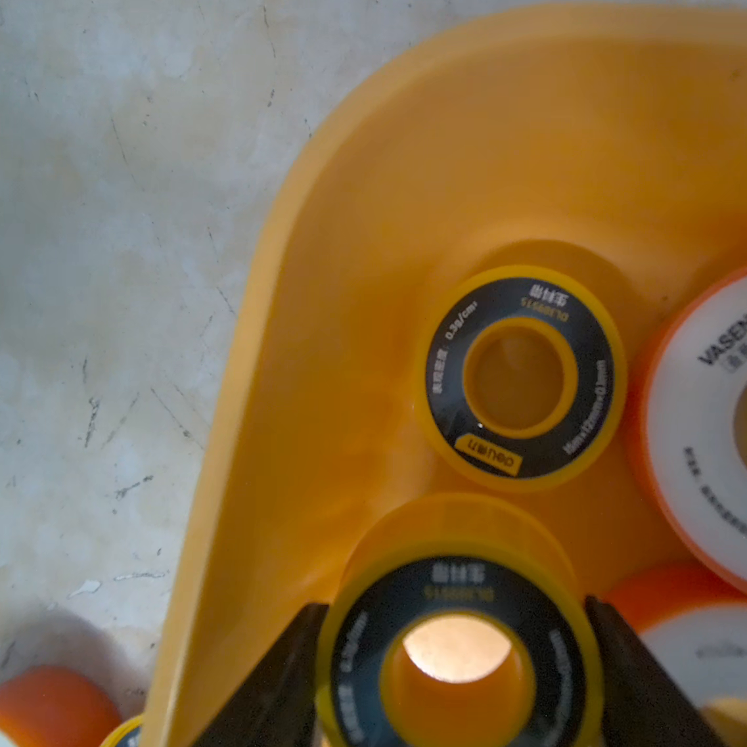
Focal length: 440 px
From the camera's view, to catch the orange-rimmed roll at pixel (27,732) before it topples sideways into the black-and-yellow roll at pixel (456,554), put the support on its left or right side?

Right

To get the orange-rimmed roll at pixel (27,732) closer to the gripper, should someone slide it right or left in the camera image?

Right

